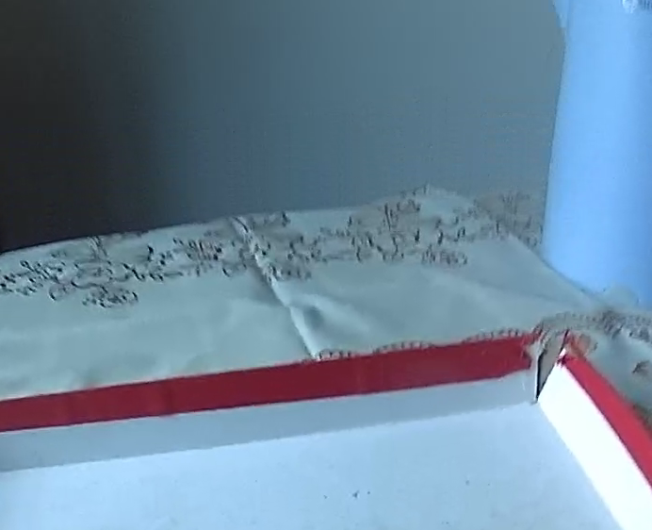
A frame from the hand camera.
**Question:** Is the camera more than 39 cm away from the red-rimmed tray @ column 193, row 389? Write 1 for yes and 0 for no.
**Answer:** 0

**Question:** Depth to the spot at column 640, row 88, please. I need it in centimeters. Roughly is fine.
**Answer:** 42 cm

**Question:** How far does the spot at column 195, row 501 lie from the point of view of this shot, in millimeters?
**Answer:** 263 mm

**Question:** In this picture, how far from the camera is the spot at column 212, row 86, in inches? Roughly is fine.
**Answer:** 43 in

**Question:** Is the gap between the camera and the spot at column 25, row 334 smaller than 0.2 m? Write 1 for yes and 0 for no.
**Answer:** 0

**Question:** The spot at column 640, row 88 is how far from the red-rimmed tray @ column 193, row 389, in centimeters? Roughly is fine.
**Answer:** 34 cm

